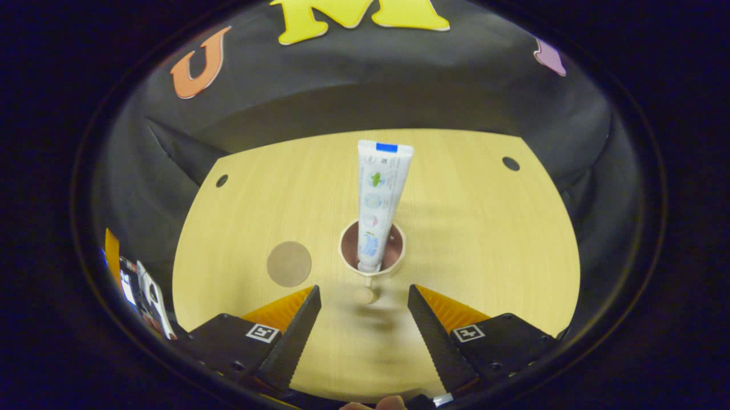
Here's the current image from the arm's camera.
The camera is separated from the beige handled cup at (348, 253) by 8.3 in.
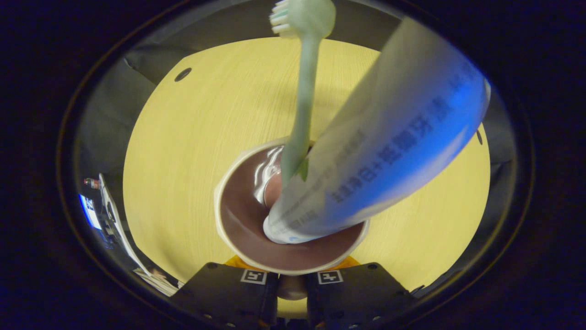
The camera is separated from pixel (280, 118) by 8.8 in.
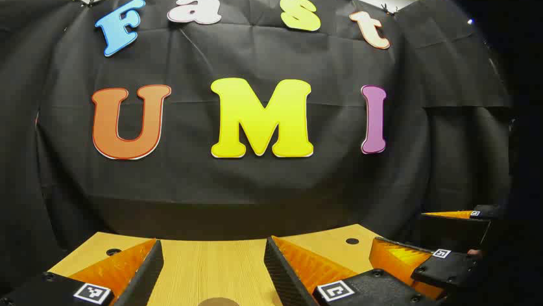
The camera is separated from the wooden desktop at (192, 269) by 17.3 in.
